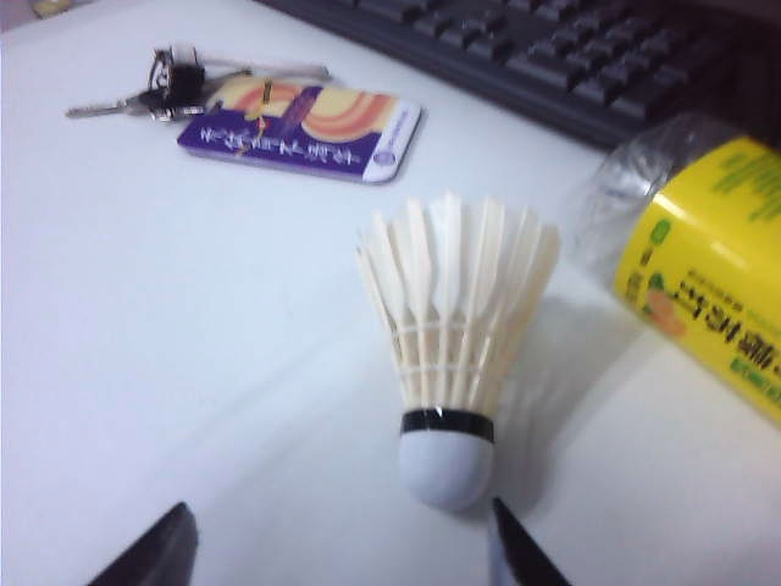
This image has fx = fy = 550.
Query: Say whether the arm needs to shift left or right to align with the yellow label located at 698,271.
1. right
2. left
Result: 1
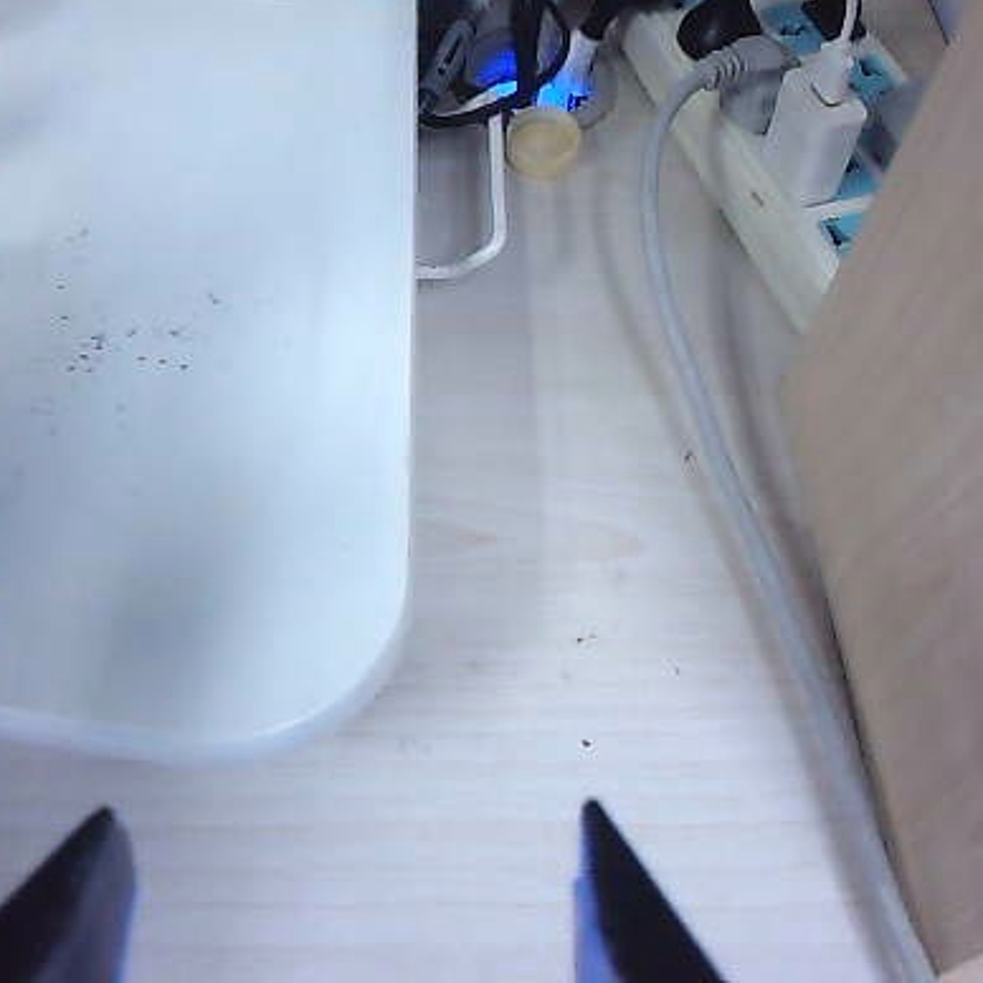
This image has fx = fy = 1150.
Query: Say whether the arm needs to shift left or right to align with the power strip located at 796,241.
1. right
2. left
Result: 1
